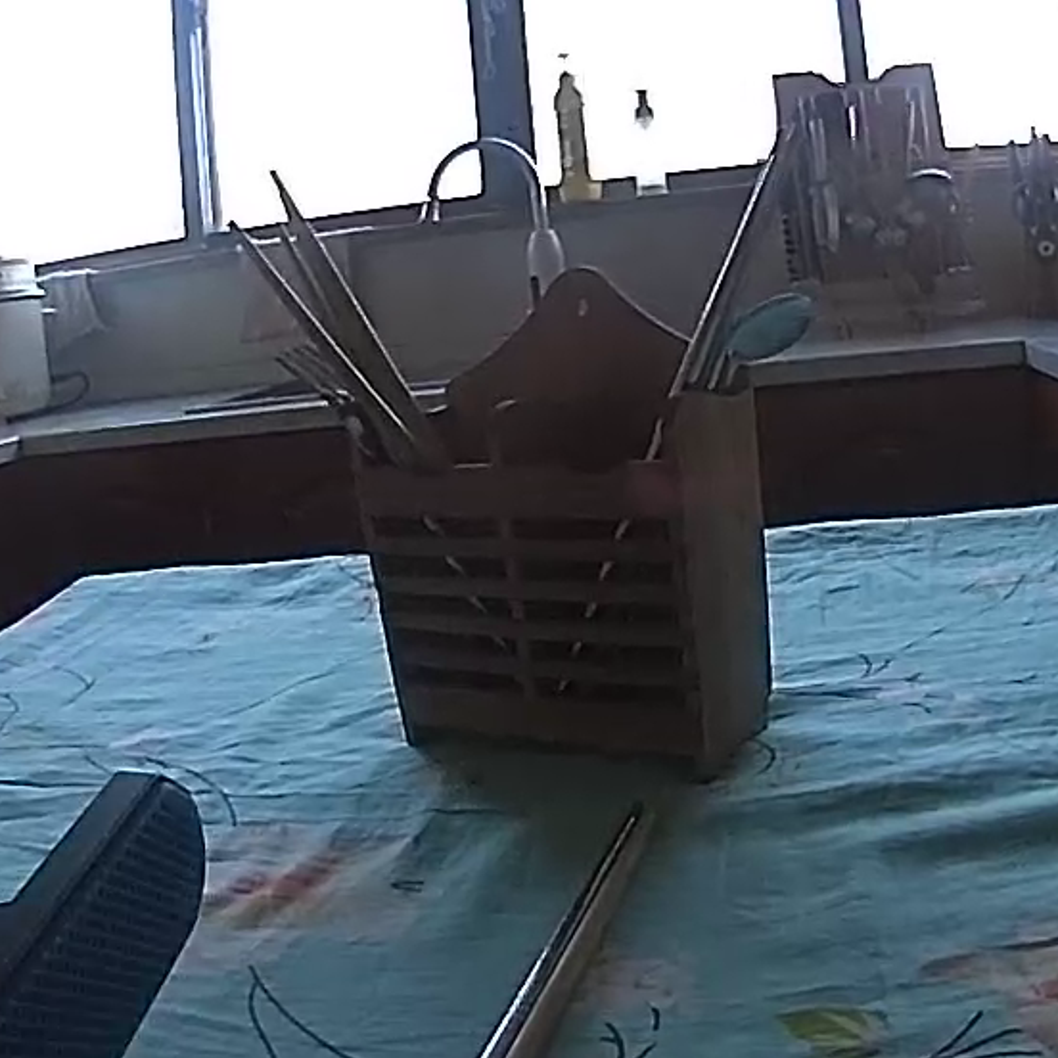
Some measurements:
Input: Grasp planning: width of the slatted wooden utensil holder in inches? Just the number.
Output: 6.2
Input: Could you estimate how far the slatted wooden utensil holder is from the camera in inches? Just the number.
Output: 16.7
